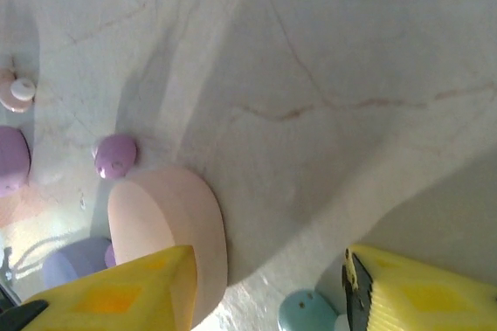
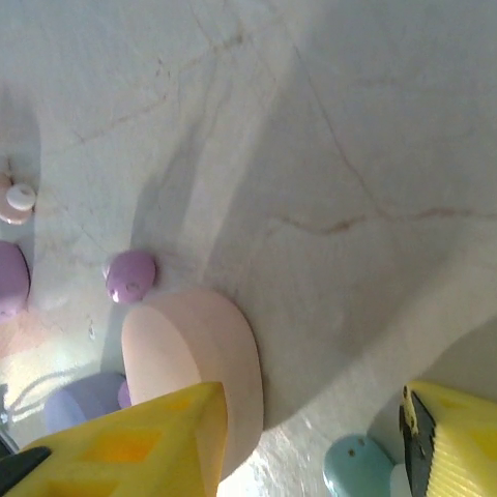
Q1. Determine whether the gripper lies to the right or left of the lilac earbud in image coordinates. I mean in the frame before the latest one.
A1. right

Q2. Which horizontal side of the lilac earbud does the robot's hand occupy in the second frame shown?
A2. right

